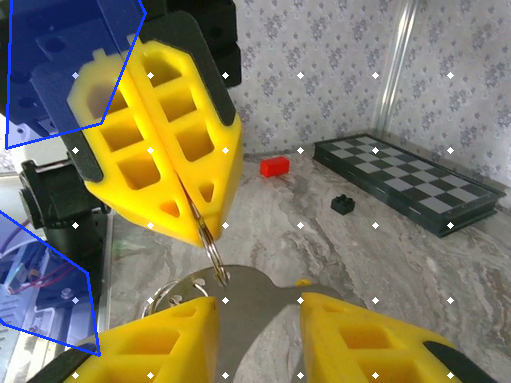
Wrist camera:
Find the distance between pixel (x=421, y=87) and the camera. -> 0.782 meters.
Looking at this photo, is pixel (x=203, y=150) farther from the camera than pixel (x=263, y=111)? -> No.
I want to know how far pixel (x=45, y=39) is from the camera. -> 0.095 meters.
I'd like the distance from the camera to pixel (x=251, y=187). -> 0.647 meters.
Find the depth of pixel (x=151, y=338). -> 0.072 meters.
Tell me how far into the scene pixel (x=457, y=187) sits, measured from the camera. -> 0.595 meters.
